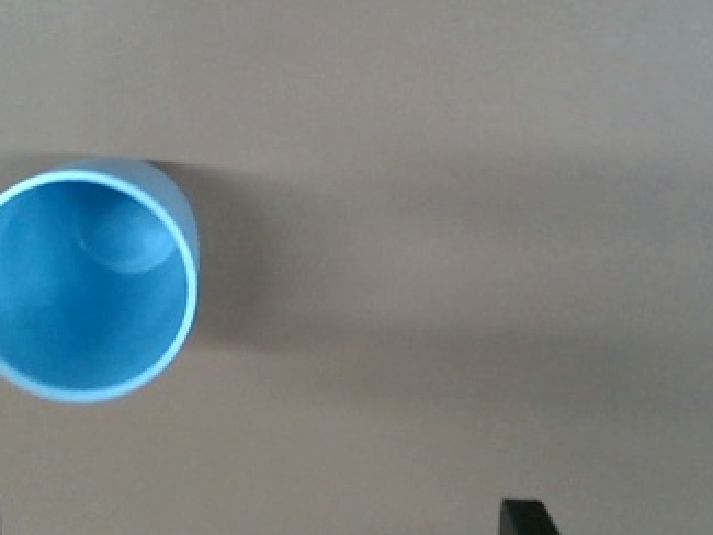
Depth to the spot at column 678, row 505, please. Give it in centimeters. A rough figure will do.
~44 cm.
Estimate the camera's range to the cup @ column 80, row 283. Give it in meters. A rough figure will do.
~0.36 m.
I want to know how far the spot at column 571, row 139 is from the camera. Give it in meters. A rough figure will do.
~0.38 m.
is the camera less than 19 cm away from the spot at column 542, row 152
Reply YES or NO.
NO.
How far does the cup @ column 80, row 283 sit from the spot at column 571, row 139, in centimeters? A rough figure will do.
~23 cm.
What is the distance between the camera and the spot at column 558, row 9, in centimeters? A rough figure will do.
~37 cm.
